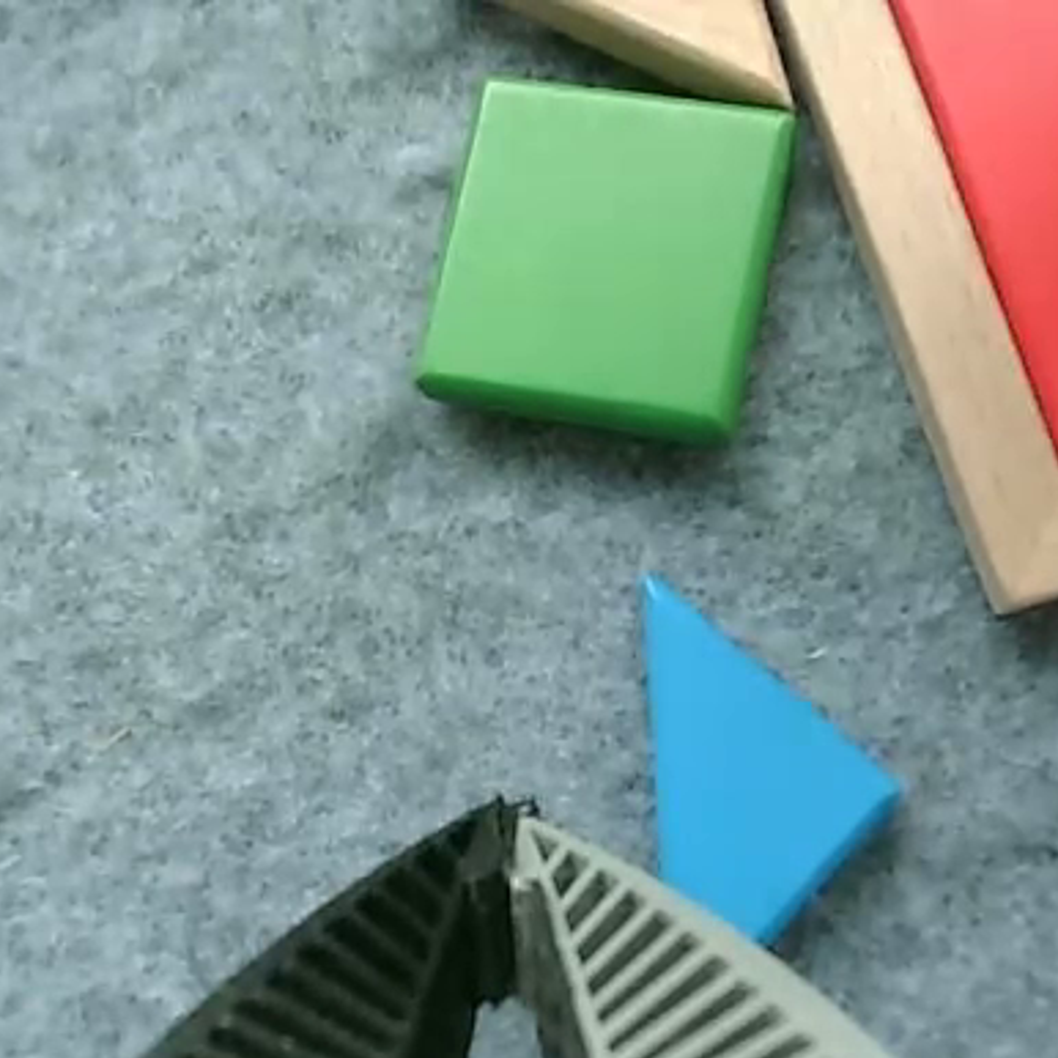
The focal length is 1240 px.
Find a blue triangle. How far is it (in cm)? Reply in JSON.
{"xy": [752, 766], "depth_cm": 12.6}
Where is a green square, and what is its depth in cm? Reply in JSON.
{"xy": [612, 256], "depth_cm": 13.2}
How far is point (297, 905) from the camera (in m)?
0.143
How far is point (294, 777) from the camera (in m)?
0.144
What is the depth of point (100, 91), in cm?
15.5
